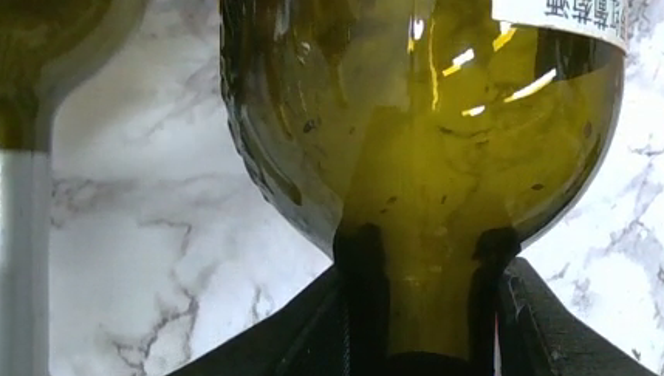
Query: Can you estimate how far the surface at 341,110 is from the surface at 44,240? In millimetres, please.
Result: The surface at 341,110 lies at a distance from the surface at 44,240 of about 92 millimetres.
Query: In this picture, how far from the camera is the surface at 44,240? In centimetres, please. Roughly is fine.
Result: Along the camera's viewing axis, the surface at 44,240 is 17 centimetres out.
